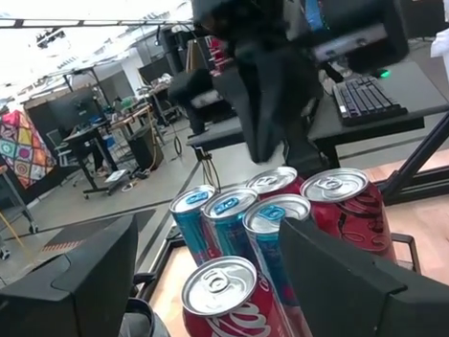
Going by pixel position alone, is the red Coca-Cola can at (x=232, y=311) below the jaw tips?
yes

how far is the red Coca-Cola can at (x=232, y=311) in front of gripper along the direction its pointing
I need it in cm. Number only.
4.8

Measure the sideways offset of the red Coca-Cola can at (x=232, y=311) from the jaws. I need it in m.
right: 0.020

